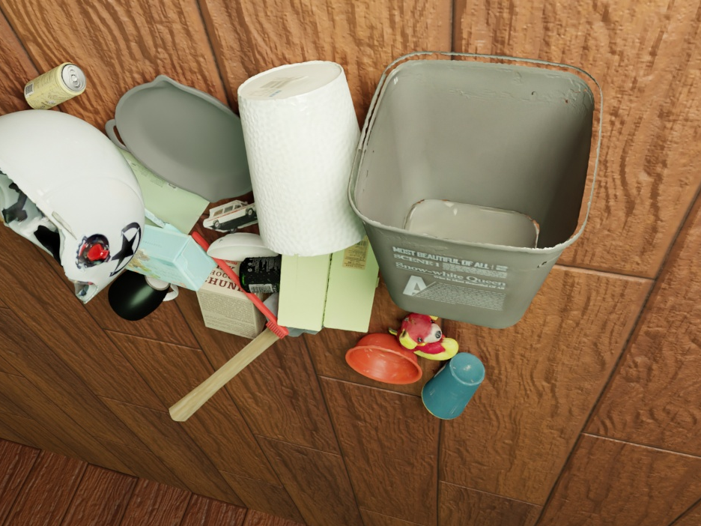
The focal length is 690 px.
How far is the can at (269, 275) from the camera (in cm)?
99.2
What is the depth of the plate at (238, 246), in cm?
99.5
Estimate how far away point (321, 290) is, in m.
0.928
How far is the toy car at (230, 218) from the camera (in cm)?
93.5
